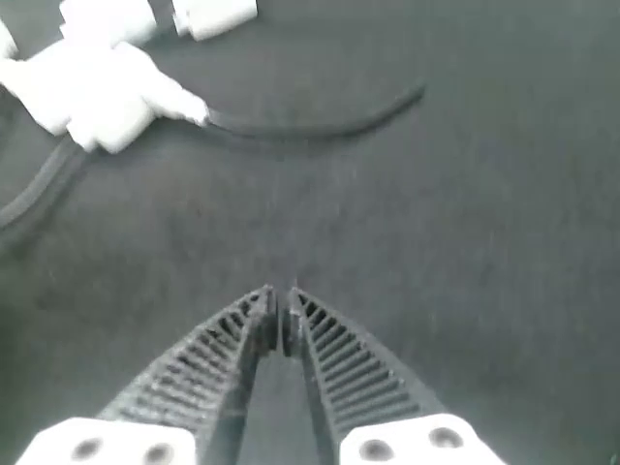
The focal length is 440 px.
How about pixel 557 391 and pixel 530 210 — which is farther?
pixel 530 210

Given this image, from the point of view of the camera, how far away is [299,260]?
19.4 centimetres

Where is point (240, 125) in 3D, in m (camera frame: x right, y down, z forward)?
(-0.034, -0.054, 0.236)

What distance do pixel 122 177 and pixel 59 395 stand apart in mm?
105

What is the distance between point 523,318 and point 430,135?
9.7 cm

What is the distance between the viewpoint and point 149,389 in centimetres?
8.8

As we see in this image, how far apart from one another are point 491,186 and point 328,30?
137 mm

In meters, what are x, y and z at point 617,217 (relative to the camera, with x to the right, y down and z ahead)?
(0.134, -0.004, 0.189)

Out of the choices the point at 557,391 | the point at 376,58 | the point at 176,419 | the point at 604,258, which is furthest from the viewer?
the point at 376,58

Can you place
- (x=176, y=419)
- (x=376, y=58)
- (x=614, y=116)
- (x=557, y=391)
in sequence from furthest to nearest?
(x=376, y=58), (x=614, y=116), (x=557, y=391), (x=176, y=419)

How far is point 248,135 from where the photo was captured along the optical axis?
232 mm

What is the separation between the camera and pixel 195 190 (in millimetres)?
218

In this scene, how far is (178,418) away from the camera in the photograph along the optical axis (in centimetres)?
8.2

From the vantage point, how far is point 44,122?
0.24m

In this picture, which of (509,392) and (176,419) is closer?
(176,419)

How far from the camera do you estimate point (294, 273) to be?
19.2 centimetres

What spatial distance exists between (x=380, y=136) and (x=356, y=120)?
0.64 inches

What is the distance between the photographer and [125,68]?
0.768 ft

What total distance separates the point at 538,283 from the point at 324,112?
0.13 meters

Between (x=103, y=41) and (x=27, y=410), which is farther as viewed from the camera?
(x=103, y=41)

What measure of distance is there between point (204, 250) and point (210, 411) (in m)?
0.12

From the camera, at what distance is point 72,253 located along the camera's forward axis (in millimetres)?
208

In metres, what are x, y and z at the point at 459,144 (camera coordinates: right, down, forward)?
(0.076, -0.040, 0.215)
